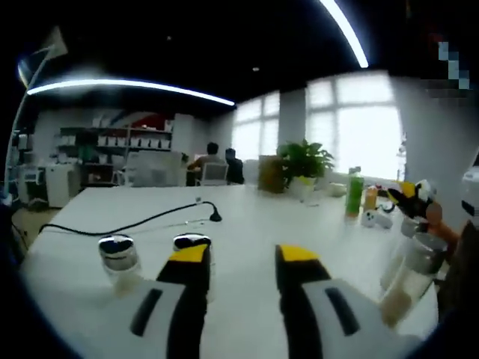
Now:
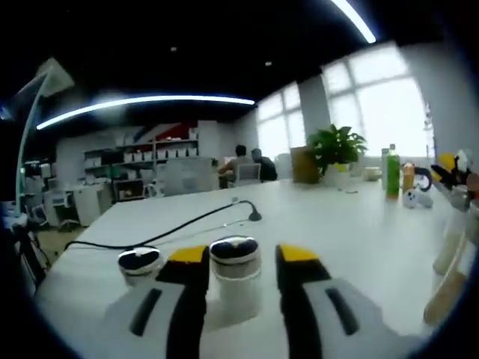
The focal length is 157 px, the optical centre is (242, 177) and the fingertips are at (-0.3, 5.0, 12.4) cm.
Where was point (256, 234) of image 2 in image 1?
[214, 234]
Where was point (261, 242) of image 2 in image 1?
[218, 242]
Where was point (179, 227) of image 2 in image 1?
[146, 220]
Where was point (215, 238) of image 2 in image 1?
[177, 234]
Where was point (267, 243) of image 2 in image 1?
[223, 243]
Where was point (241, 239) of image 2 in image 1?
[198, 237]
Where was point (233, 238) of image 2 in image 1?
[192, 236]
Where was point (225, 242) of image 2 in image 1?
[186, 238]
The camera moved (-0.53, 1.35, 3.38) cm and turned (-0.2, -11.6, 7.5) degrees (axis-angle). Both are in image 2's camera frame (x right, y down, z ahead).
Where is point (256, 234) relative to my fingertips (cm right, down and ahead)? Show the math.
Match in image 1: (214, 234)
Lens distortion: small
Corrected for the turn = (214, 234) rotated by (0.2, 11.6, -7.5) degrees = (254, 234)
Parallax in x = 254 − 256 = -2 px, too small to triangulate
Depth by eye ≈ 34.7 cm
Right of the camera ≈ 3.1 cm
Down from the camera ≈ 13.3 cm
Offset = (right, down, depth) − fingertips = (3.1, 13.3, 34.7) − (-0.3, 5.0, 12.4) = (3.4, 8.3, 22.3) cm
Between the fingers? no
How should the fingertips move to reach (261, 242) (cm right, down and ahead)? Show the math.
Match in image 1: (218, 242)
Lens distortion: small
Corrected for the turn = (218, 242) rotated by (0.2, 11.6, -7.5) degrees = (258, 242)
Parallax in x = 258 − 261 = -3 px, too small to triangulate
Depth by eye ≈ 30.5 cm
Right of the camera ≈ 3.9 cm
Down from the camera ≈ 13.7 cm
Offset = (right, down, depth) − fingertips = (3.9, 13.7, 30.5) − (-0.3, 5.0, 12.4) = (4.2, 8.7, 18.1) cm
Between the fingers? no
